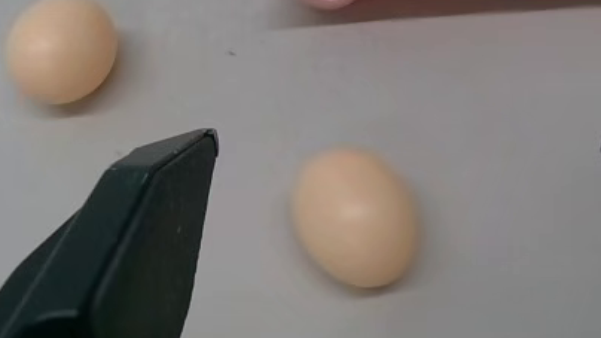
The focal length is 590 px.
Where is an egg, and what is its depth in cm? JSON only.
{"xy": [353, 207], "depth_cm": 17.8}
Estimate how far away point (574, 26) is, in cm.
28.0
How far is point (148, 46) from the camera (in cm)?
25.6
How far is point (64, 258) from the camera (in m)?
0.06
